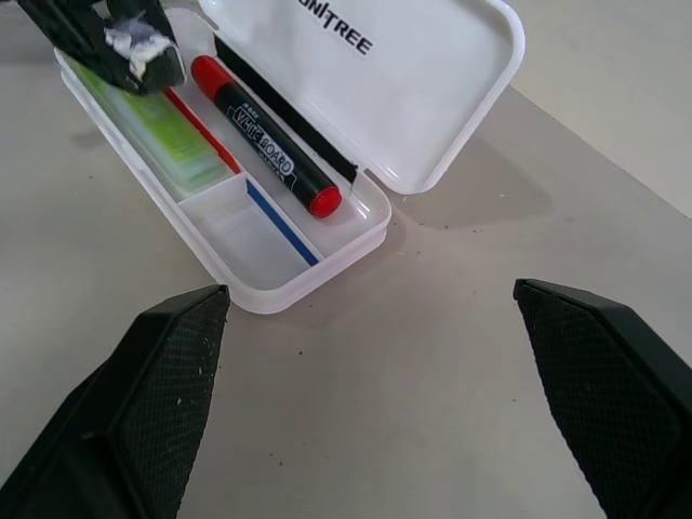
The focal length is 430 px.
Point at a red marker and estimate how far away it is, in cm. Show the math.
Location: (292, 164)
Endpoints: (253, 146), (276, 124)
Apparent size = √((276 - 253)² + (146 - 124)²) = 32 px
Actual size ≈ 1.6 cm
Distance = focal length × actual size / apparent size = 430 × 1.6 / 32 = 21.5 cm
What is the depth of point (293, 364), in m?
0.171
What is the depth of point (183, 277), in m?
0.184
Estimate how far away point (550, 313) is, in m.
0.087
